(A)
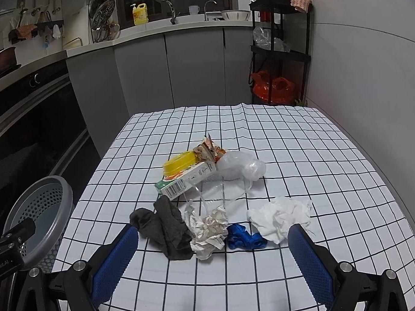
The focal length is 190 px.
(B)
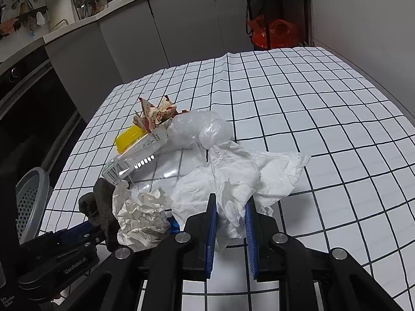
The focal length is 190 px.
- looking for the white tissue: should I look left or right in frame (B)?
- left
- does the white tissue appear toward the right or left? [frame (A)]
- right
